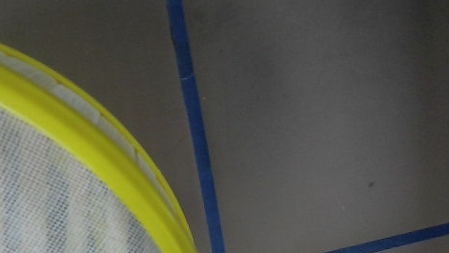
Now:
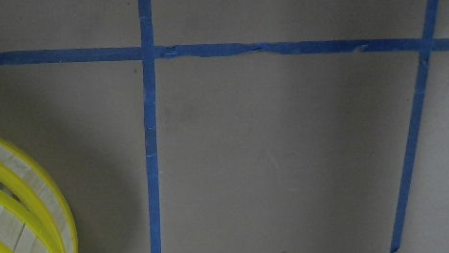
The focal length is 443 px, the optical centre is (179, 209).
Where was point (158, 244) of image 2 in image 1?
[213, 198]
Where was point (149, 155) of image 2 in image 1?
[184, 77]
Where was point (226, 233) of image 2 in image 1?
[296, 168]
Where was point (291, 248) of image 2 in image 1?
[380, 175]
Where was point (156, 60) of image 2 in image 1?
out of view
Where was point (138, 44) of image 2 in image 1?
out of view
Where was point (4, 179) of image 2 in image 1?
hidden
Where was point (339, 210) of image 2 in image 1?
[434, 114]
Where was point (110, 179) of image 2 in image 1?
[139, 120]
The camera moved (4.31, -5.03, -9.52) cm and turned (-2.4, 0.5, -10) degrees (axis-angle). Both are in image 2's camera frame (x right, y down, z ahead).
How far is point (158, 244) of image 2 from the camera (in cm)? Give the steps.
In image 1: (213, 198)
Lens distortion: small
With the camera's turn undone = (213, 198) rotated by (2.4, -0.5, 10) degrees = (212, 185)
Disparity in y = 185 - 244 = -59 px
Pixels from centre = 185 - 209 = -24 px
Depth = (focal length * move down - pixels from centre * move ahead) / disparity = (443 * (-5.03) - (-24) * (-9.52)) / (-59) = (-2228.29 - 228.48) / (-59) = -2456.77 / (-59) = 41.6 cm
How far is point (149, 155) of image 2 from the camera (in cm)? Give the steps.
In image 1: (184, 77)
Lens distortion: small
With the camera's turn undone = (184, 77) rotated by (2.4, -0.5, 10) degrees = (205, 59)
Disparity in y = 59 - 155 = -96 px
Pixels from centre = 59 - 209 = -150 px
Depth = (focal length * move down - pixels from centre * move ahead) / disparity = (443 * (-5.03) - (-150) * (-9.52)) / (-96) = (-2228.29 - 1428) / (-96) = -3656.29 / (-96) = 38.1 cm
